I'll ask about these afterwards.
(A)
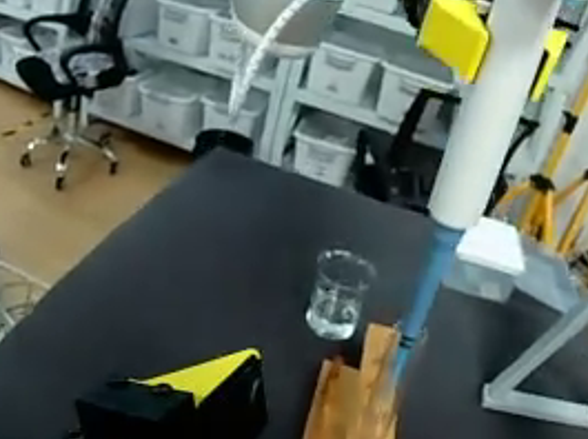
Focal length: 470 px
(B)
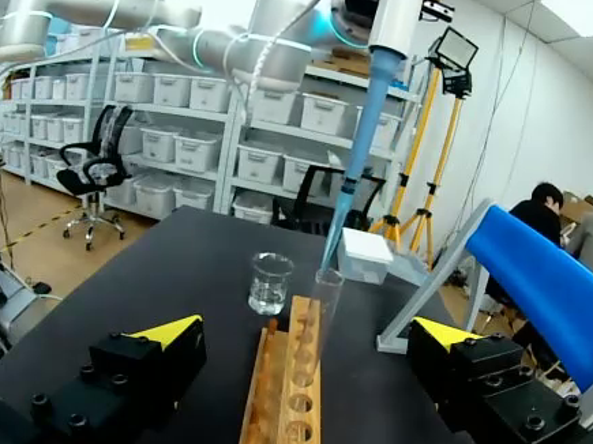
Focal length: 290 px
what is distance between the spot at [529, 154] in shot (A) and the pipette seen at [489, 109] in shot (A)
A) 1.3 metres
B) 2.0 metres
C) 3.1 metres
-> B
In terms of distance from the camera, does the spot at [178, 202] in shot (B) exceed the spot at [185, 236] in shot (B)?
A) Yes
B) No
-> A
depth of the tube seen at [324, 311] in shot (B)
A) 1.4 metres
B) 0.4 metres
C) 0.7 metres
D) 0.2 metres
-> D
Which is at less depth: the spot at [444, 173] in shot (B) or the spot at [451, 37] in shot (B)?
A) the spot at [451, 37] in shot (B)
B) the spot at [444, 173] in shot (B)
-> A
